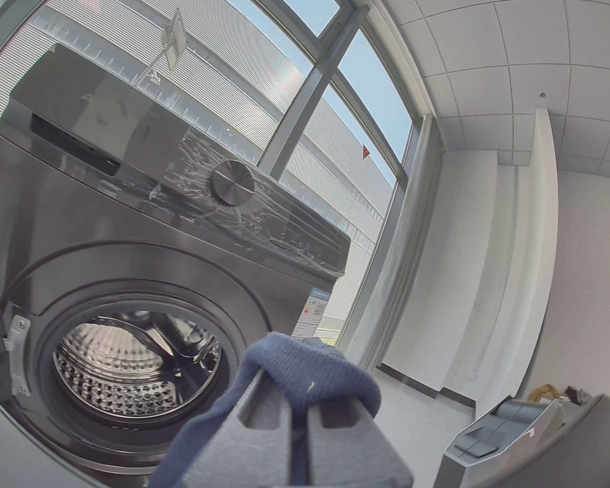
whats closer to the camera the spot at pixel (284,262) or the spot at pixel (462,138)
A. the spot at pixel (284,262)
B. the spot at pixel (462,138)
A. the spot at pixel (284,262)

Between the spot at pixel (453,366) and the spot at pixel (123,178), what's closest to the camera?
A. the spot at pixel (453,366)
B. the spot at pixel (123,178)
B. the spot at pixel (123,178)

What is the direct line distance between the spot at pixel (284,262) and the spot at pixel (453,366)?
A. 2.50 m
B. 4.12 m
A. 2.50 m

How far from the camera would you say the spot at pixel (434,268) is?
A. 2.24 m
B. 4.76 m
A. 2.24 m

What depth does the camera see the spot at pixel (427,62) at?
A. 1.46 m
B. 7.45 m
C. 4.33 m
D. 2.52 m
A. 1.46 m

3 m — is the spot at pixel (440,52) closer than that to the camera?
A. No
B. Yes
B. Yes

